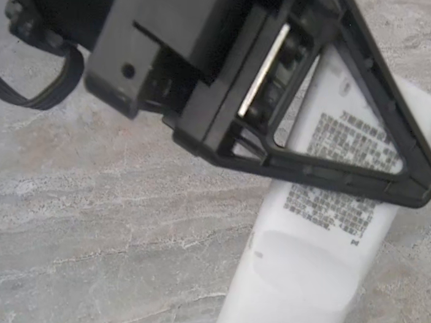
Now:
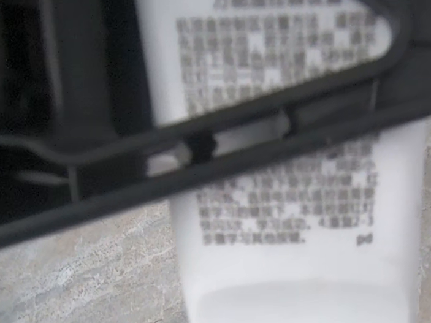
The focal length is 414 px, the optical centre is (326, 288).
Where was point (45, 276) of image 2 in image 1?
[1, 182]
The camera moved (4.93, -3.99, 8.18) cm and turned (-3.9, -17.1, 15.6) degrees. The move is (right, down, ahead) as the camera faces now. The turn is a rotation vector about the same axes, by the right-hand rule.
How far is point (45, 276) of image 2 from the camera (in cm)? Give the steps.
Same point in image 1: (1, 182)
Lens distortion: small, but non-square pixels can throw off triangulation
Depth ≈ 34.1 cm
